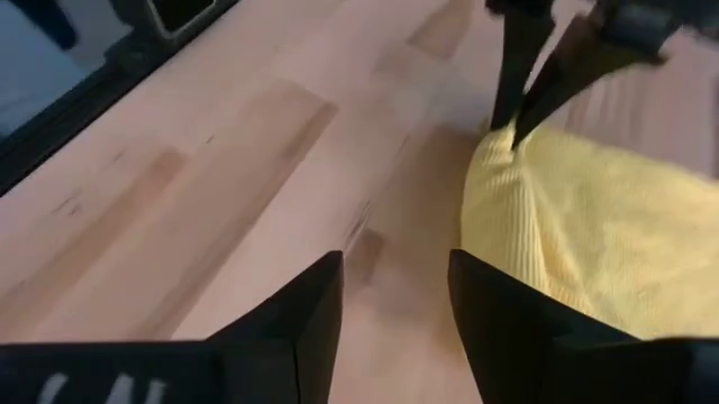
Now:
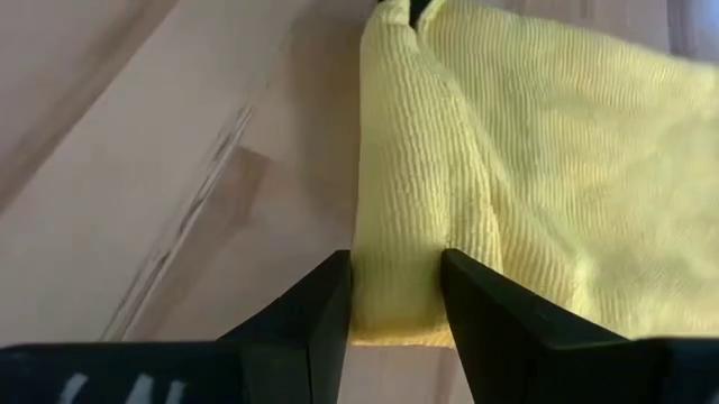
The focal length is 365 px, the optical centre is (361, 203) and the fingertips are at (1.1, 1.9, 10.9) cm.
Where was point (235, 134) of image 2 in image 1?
[364, 219]
